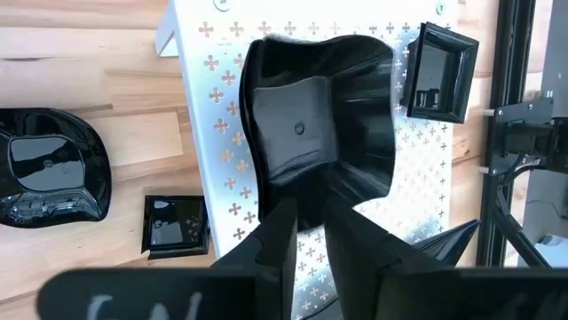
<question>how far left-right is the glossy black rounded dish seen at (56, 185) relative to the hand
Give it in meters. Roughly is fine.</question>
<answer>0.20 to the left</answer>
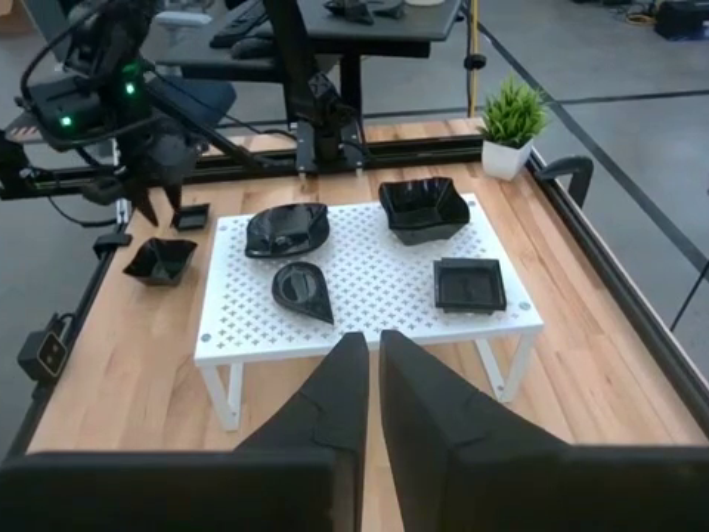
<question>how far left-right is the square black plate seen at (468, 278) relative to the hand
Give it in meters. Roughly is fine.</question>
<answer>0.12 to the right</answer>
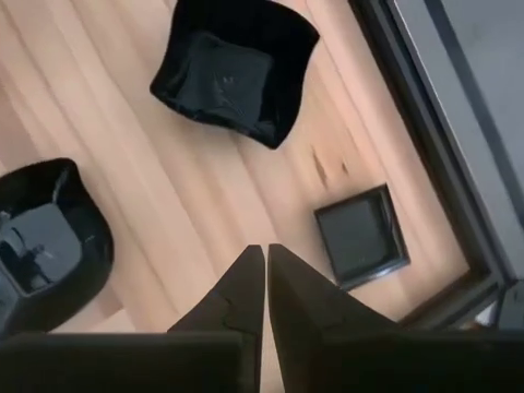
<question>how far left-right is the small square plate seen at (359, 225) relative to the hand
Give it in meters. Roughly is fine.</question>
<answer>0.08 to the right</answer>
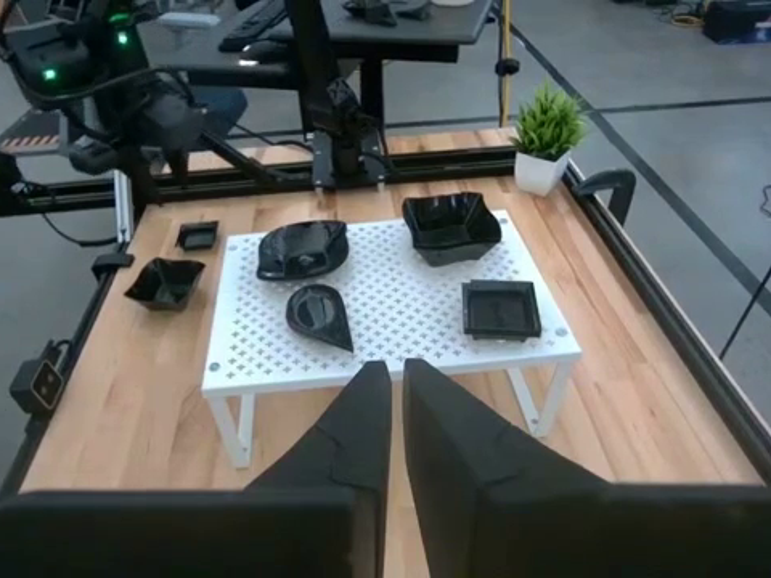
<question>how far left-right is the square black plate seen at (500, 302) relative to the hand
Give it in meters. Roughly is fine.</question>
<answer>0.12 to the right</answer>
